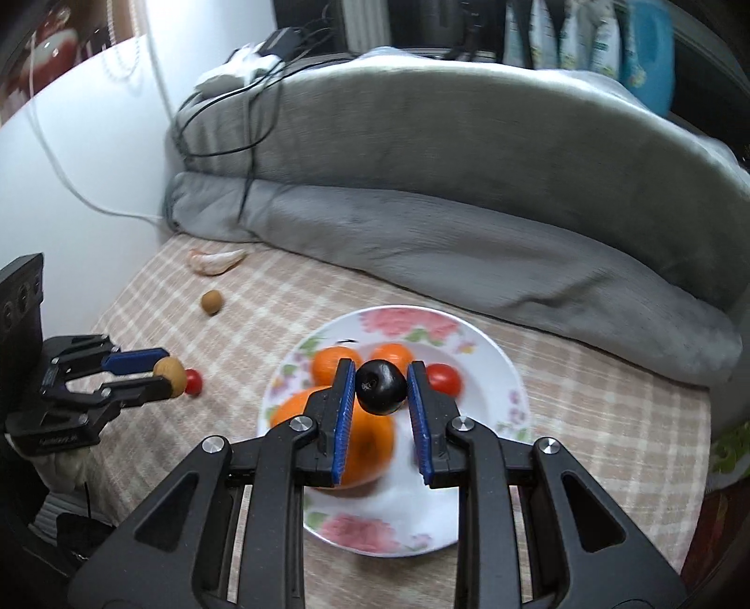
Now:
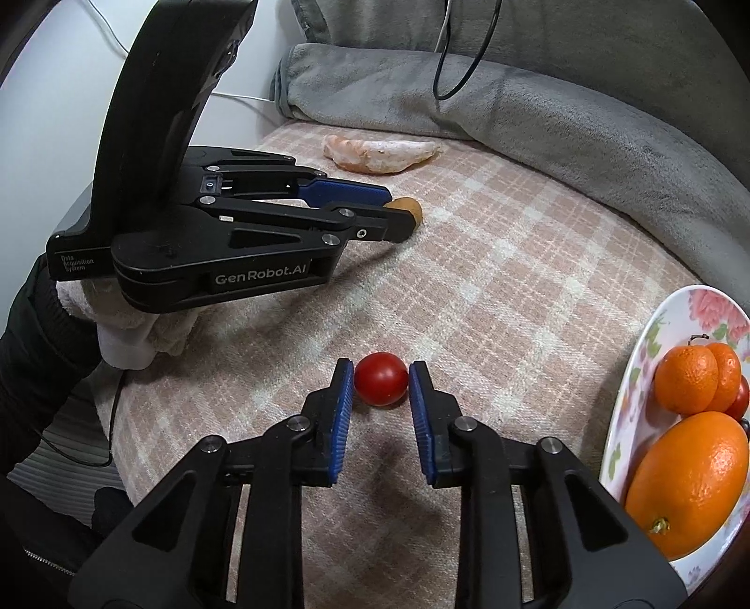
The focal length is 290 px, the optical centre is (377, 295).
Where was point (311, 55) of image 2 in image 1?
[184, 183]
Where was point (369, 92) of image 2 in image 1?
[214, 214]
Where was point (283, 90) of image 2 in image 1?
[169, 211]
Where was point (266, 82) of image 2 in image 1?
[161, 203]
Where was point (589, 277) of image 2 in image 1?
[309, 320]
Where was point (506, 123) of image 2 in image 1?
[277, 229]
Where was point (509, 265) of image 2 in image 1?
[261, 321]
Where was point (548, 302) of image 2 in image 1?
[276, 339]
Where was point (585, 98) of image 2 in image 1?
[317, 197]
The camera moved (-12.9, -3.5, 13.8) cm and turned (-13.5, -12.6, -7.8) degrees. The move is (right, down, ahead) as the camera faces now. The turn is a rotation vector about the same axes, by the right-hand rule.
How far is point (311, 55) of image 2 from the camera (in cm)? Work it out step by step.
Match in image 1: (184, 183)
Lens distortion: too large to triangulate
Depth ≈ 24.6 cm
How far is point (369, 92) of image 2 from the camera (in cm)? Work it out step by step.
Match in image 1: (214, 214)
Lens distortion: too large to triangulate
Depth ≈ 23.6 cm
